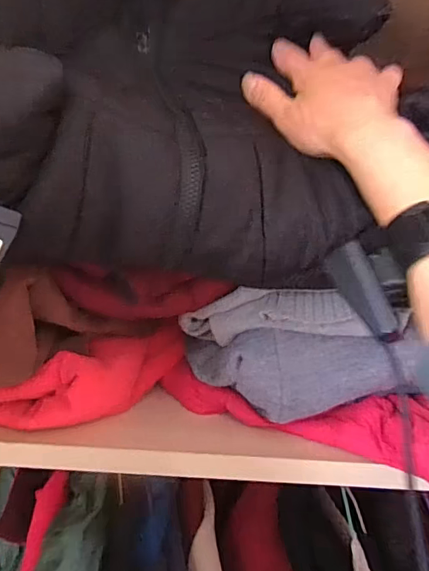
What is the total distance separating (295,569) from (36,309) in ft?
1.418

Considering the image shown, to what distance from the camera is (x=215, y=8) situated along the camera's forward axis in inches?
15.05

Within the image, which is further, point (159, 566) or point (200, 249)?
point (159, 566)

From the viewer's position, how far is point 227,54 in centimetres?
40.5

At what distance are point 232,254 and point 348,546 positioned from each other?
1.417 feet

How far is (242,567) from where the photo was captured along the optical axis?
1.870 ft

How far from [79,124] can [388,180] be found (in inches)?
8.01

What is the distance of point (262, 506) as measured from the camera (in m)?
0.579

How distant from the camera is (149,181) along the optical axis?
11.80 inches

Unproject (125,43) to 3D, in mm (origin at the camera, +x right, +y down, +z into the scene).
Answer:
(-75, -203, 363)

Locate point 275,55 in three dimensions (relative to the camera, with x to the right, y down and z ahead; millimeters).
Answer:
(53, -209, 409)

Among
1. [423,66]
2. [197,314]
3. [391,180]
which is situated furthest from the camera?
[423,66]

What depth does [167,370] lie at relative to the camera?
495mm

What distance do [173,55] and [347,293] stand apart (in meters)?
0.247

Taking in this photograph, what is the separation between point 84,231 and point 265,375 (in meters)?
0.195

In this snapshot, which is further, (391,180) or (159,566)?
(159,566)

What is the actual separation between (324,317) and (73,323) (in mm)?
214

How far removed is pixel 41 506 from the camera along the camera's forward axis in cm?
56.2

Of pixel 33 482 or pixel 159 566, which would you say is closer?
pixel 159 566

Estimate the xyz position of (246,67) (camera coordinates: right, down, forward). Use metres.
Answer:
(0.027, -0.201, 0.413)

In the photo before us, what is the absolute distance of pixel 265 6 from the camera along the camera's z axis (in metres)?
0.388

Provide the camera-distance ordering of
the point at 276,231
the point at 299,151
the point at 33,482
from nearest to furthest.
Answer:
the point at 276,231, the point at 299,151, the point at 33,482

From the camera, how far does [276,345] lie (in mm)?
410
